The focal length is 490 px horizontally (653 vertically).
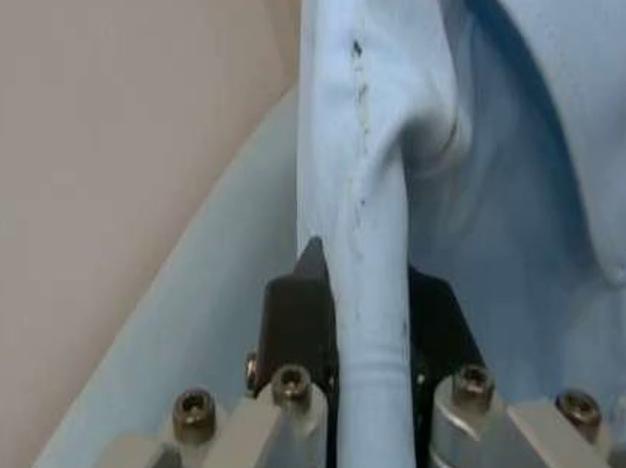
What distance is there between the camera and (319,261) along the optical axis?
0.128m

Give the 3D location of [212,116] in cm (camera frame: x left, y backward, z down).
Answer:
(14.8, -72.1, -12.9)

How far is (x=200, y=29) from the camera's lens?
0.706 m

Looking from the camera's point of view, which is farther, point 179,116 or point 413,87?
point 179,116

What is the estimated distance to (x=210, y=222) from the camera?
0.607 meters

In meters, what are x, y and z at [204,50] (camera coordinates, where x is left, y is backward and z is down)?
(0.157, -0.714, -0.198)

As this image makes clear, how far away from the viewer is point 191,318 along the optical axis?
52.3cm

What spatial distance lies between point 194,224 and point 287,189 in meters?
0.132

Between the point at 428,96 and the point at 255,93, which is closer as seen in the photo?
the point at 428,96

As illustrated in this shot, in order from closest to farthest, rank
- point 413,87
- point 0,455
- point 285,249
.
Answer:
point 413,87 → point 0,455 → point 285,249

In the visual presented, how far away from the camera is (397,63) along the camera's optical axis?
12.5 centimetres

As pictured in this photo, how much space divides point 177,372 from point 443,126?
0.420 m

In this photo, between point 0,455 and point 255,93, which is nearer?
point 0,455

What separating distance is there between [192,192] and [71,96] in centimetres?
19.2

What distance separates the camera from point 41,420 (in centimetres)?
48.5

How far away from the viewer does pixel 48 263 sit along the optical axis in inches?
19.66

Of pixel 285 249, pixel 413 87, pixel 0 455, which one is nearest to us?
pixel 413 87

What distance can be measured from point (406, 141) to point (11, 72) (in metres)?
0.482

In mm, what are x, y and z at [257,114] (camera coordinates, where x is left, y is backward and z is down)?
(93, -820, -148)

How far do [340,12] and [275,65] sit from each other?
767 millimetres

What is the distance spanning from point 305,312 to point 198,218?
52.6cm

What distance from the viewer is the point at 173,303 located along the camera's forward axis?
524 mm

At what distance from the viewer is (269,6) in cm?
86.4
